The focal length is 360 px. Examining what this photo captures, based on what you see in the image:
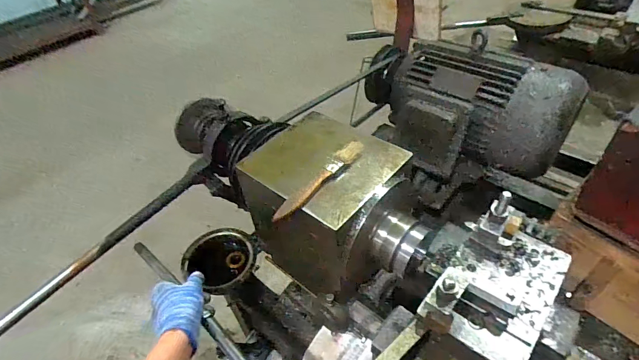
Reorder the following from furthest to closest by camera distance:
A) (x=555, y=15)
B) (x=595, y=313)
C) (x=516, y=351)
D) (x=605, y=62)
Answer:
(x=555, y=15)
(x=605, y=62)
(x=595, y=313)
(x=516, y=351)

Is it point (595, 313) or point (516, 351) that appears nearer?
point (516, 351)

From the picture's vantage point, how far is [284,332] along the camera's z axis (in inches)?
25.24

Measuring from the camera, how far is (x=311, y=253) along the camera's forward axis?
610 mm

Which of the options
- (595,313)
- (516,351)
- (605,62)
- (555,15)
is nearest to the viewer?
(516,351)

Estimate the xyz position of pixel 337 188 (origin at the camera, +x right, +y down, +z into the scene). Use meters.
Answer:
(0.021, 0.010, 0.419)

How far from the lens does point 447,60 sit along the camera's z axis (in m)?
0.646

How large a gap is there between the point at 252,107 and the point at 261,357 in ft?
3.004

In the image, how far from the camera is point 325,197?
411mm

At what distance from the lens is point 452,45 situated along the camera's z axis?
25.90 inches

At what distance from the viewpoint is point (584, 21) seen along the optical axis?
44.01 inches

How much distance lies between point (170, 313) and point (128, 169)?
2.058 ft

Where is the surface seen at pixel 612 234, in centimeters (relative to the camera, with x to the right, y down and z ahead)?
(39.7, 7.3, 48.8)

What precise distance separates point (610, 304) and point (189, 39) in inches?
46.32

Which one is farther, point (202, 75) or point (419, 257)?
point (202, 75)

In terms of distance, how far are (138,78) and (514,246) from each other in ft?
3.009

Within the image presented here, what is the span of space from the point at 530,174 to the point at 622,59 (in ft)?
2.044

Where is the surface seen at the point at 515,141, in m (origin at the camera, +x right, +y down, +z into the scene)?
(0.321, -0.063, 0.591)

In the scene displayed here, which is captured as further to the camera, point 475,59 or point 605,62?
point 605,62

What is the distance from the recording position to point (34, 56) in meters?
0.622

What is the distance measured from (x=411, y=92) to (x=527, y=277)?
0.342 metres

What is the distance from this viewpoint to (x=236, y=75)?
50.71 inches

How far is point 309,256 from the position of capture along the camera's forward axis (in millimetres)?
610
